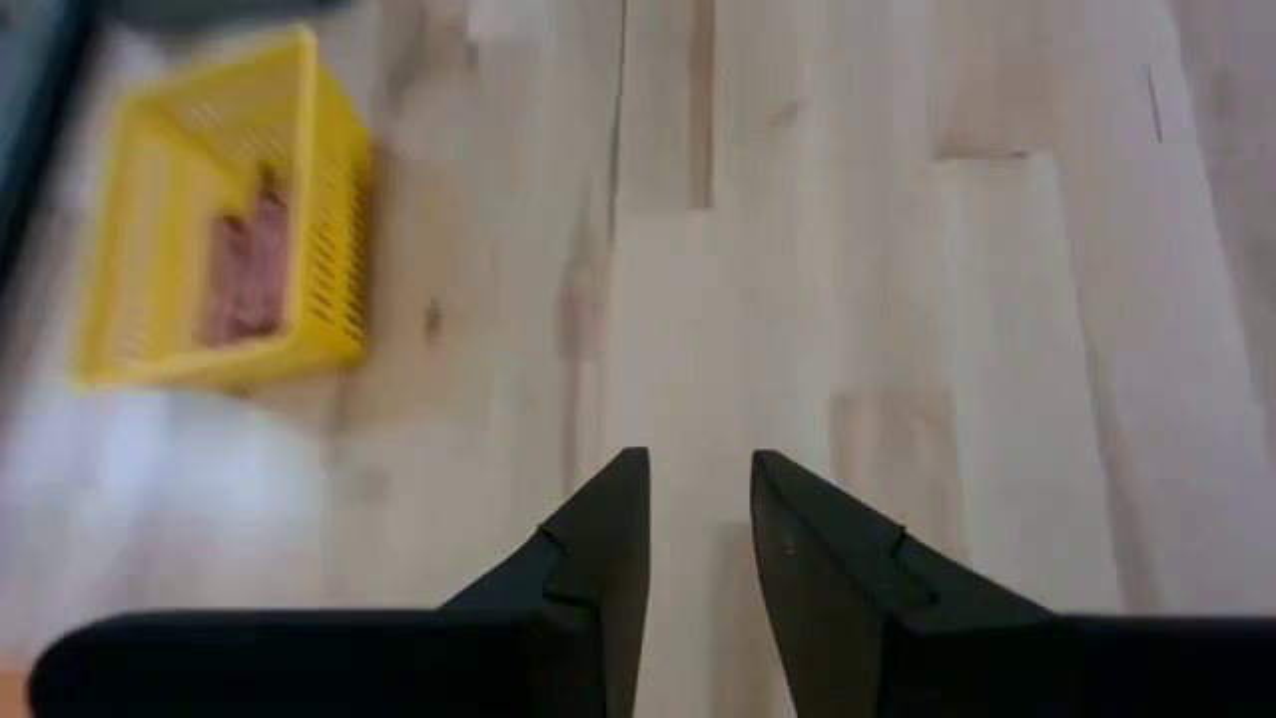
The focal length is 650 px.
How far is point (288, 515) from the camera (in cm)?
28.7
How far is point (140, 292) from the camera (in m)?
0.29
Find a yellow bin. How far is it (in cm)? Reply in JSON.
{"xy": [250, 112], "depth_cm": 31.6}
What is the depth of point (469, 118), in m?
0.32
